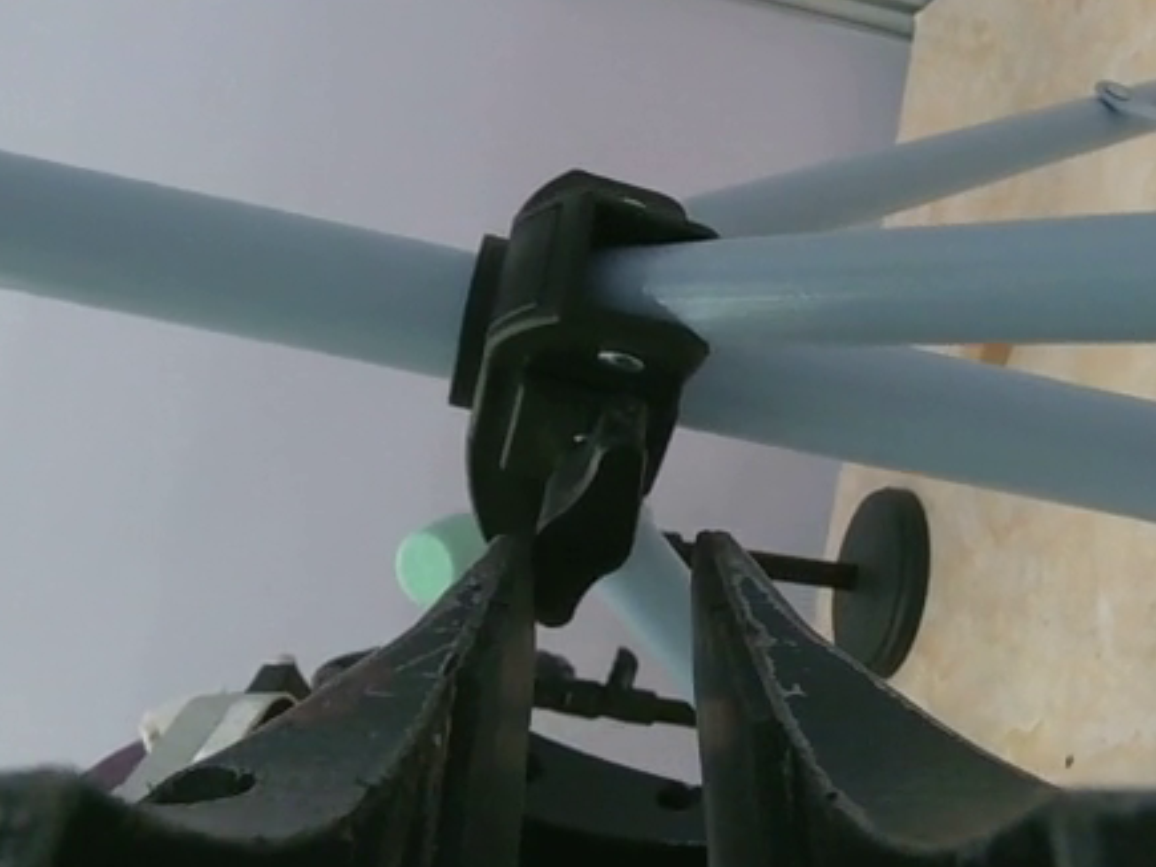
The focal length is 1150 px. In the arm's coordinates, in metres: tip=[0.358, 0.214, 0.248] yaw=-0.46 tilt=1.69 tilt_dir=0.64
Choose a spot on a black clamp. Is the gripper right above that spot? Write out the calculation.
Black clamp: at (572, 371)
Spot straight below the gripper: (615, 552)
Gap right in the image ≈ 0.019 m, ignoring height (the point only appears left of the landing spot because of the viewpoint)
Gap up in the image ≈ 0.012 m
Image right, in the arm's axes = (cos(yaw), sin(yaw)) = (cos(-0.46), sin(-0.46)) = (0.896, -0.444)
Image up, in the arm's axes = (-sin(yaw), cos(yaw)) = (0.444, 0.896)
Move = gap right × image right + gap up × image up = 0.019 × (0.896, -0.444) + 0.012 × (0.444, 0.896) = (0.022, 0.002) m
Goal = tip + move = (0.358, 0.214) + (0.022, 0.002) = (0.380, 0.216) m
Length of the move = √(0.022² + 0.002²) = 0.022 m
Lined up (within 0.02 m)? 0.022 ≥ 0.02, so no
